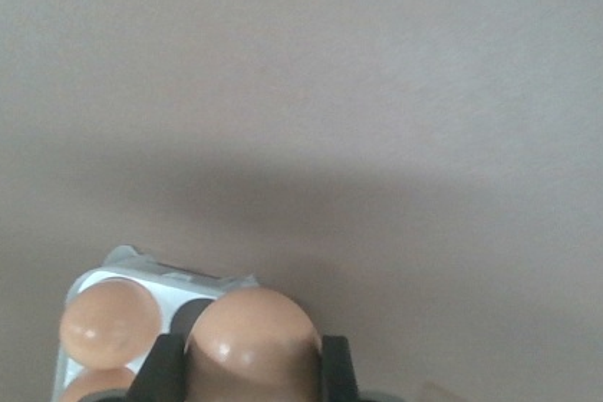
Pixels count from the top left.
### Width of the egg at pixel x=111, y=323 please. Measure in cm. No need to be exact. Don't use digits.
five centimetres

